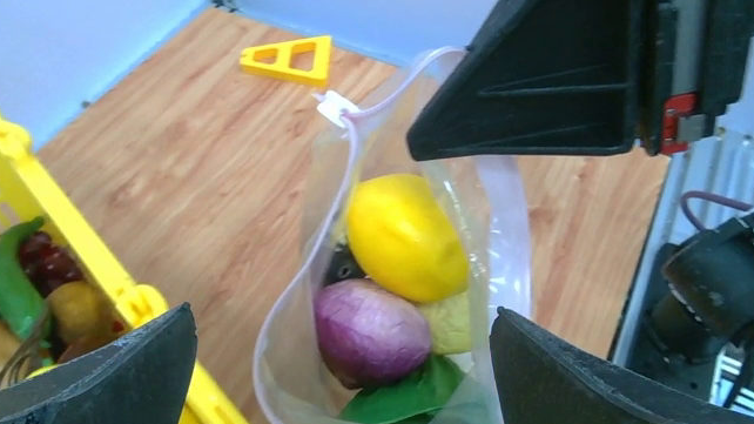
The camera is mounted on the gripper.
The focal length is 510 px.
Prompt: Along the approach vector, what's the offset from the TCP to the plump yellow lemon at column 406, row 247? Give it in centimetres. Number only.
Response: 9

Prompt: The purple toy onion: how far in front of the fingers, along the direction the hand points? Give it in centimetres. Number only.
Response: 6

Prompt: Do we move right or left to line up with the plump yellow lemon at column 406, row 247?
Response: right

Prompt: Should the TCP slide left or right to align with the purple toy onion?
Response: right

